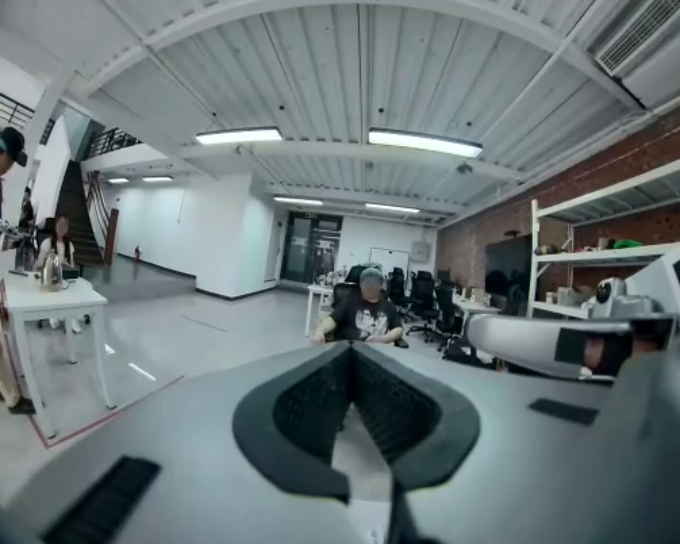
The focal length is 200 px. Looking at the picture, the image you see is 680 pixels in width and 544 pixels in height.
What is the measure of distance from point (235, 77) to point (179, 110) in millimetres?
1247

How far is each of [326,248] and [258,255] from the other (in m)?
1.711

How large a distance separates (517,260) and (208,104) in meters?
4.182

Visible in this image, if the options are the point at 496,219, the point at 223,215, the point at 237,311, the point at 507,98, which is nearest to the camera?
the point at 507,98

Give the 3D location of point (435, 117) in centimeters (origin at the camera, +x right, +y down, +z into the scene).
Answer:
(102.8, -164.7, 168.5)

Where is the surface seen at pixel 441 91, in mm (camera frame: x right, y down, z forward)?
(929, -1645, 1322)

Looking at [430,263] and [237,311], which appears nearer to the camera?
[237,311]

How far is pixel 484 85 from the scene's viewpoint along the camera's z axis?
110.2 cm

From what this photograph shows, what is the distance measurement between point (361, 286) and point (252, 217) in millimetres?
3702

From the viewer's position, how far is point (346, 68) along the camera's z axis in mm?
1269

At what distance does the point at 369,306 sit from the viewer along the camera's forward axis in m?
1.633

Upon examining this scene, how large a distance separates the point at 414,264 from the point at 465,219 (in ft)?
5.267

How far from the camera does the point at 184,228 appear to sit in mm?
4156

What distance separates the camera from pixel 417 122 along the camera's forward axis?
1847 millimetres

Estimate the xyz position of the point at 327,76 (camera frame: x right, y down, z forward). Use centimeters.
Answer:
(-13.8, -178.6, 138.9)

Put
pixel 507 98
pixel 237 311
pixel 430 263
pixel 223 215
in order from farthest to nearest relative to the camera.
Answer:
pixel 430 263 > pixel 223 215 > pixel 237 311 > pixel 507 98

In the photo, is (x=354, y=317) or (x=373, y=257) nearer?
(x=354, y=317)

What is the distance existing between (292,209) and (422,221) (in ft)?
10.788

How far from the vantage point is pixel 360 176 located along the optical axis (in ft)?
12.026

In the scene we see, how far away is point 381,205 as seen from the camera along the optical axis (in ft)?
13.579

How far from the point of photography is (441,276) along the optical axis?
4347 mm

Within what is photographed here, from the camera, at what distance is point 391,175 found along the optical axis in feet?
11.081

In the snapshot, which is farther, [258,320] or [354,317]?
[258,320]
